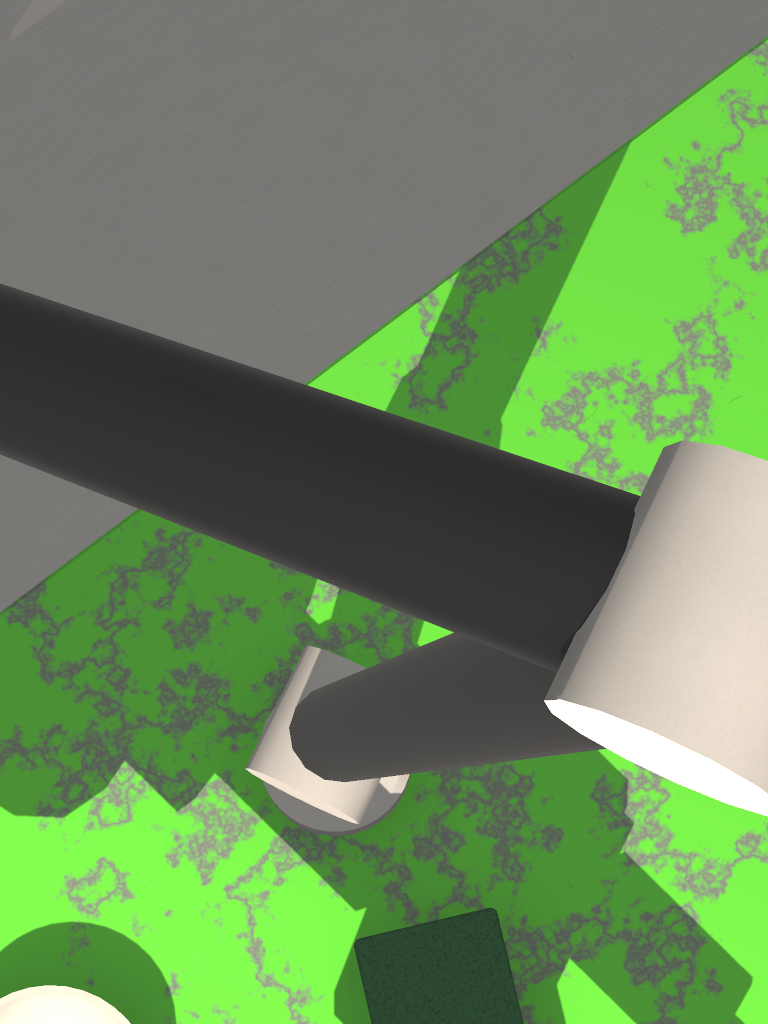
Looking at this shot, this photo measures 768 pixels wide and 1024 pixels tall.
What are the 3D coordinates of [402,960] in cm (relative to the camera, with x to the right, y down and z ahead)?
(0.8, 19.7, 113.8)

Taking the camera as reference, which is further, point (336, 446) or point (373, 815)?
point (373, 815)

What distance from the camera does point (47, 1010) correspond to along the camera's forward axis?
45.53 inches

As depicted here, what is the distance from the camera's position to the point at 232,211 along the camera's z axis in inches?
74.48

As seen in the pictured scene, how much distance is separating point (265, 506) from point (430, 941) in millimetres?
610

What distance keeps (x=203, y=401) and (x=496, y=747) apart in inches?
6.27

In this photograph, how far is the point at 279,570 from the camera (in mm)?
1208

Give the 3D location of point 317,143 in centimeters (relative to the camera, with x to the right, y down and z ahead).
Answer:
(-4.9, -27.0, 190.2)

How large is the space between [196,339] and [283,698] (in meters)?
0.828

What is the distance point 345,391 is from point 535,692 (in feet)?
2.083

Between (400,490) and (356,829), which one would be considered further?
(356,829)

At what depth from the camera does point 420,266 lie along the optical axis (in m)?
1.884

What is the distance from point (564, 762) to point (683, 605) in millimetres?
708

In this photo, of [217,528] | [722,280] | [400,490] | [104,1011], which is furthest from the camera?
[722,280]

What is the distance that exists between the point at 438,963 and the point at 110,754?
0.594 ft

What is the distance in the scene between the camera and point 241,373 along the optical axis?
0.585 metres

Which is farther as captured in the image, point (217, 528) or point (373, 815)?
point (373, 815)

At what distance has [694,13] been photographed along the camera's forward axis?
1922 millimetres

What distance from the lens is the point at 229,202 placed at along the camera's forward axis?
1.893 meters

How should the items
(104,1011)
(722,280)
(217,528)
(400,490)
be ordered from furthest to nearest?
1. (722,280)
2. (104,1011)
3. (217,528)
4. (400,490)

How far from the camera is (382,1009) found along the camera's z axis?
1.134 m

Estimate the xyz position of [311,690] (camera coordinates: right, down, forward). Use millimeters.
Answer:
(-30, 73, 1065)

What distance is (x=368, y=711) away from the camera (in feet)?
2.784
